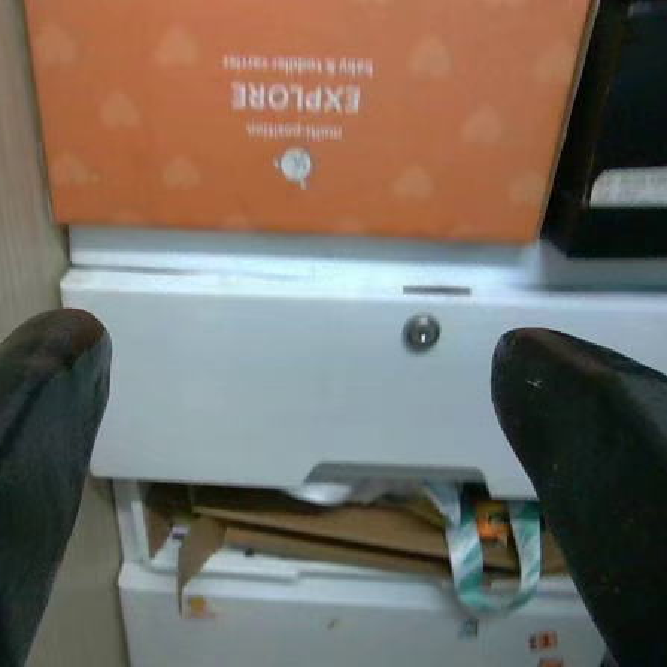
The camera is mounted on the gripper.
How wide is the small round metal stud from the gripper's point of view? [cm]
2.2
